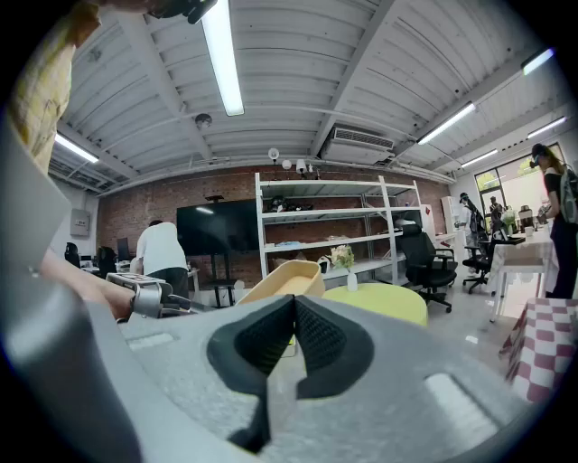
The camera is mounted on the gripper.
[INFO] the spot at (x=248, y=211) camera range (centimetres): 189
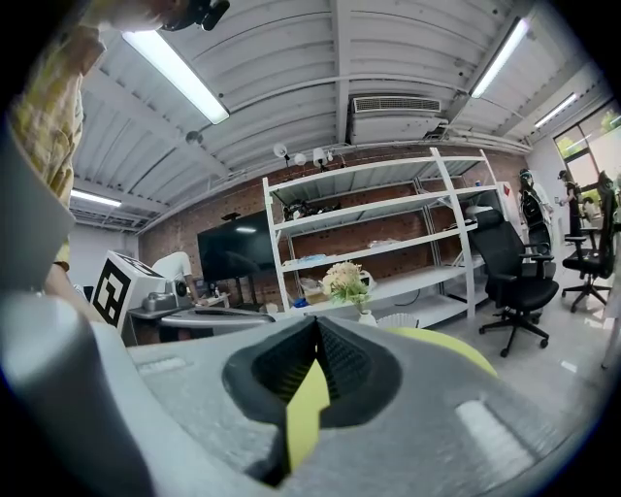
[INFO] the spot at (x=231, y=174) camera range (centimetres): 232
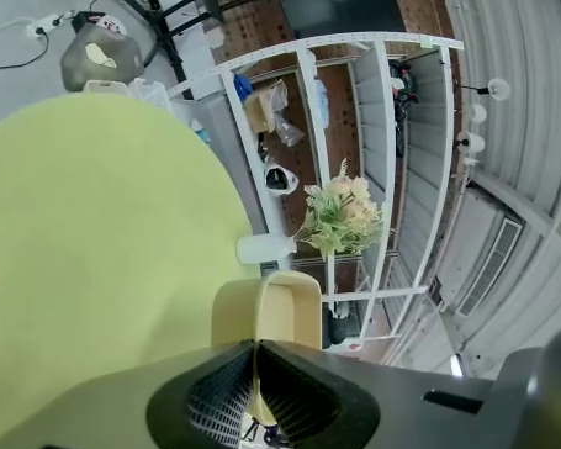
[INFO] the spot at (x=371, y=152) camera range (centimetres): 151
